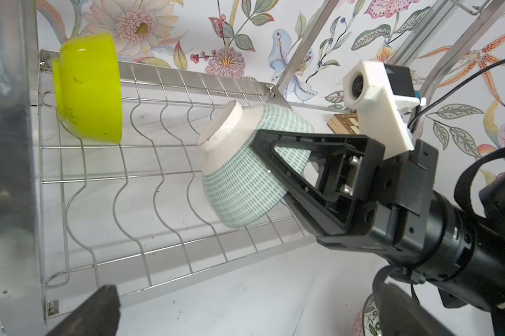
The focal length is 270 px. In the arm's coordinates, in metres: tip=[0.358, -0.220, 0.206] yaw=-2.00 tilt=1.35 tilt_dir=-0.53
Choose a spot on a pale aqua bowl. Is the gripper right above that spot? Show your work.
Pale aqua bowl: at (240, 181)
Spot straight below the gripper: below the picture
Gap right in the picture ≈ 0.013 m
Gap up in the picture ≈ 0.096 m
Picture right, in the arm's axes = (cos(yaw), sin(yaw)) = (cos(-2.00), sin(-2.00)) = (-0.416, -0.909)
Picture up, in the arm's axes = (-sin(yaw), cos(yaw)) = (0.909, -0.416)
Move = gap right · picture right + gap up · picture up = 0.013 · (-0.416, -0.909) + 0.096 · (0.909, -0.416) = (0.082, -0.052) m
Goal = tip + move = (0.358, -0.220) + (0.082, -0.052) = (0.440, -0.272) m
Length of the move = √(0.082² + (-0.052)²) = 0.097 m
Lined up (within 0.02 m)? 0.097 ≥ 0.02, so no
